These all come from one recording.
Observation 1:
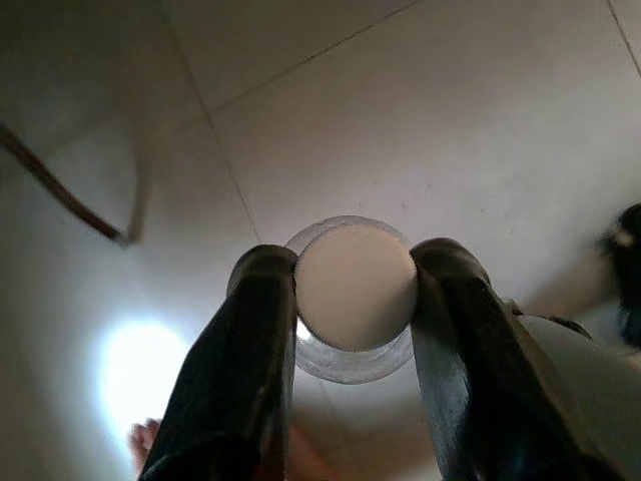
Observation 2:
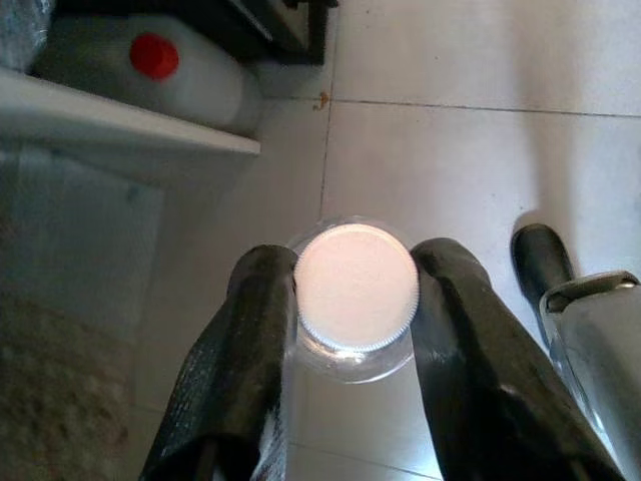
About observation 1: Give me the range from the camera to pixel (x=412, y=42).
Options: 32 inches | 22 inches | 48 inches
22 inches
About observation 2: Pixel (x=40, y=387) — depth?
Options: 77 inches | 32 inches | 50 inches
32 inches
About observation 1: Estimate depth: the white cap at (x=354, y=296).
3 inches.
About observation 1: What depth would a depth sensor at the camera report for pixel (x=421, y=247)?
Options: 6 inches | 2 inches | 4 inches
4 inches
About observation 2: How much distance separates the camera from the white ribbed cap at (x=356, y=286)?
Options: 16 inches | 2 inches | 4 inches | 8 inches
4 inches
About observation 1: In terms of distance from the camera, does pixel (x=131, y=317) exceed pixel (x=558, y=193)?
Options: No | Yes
Yes
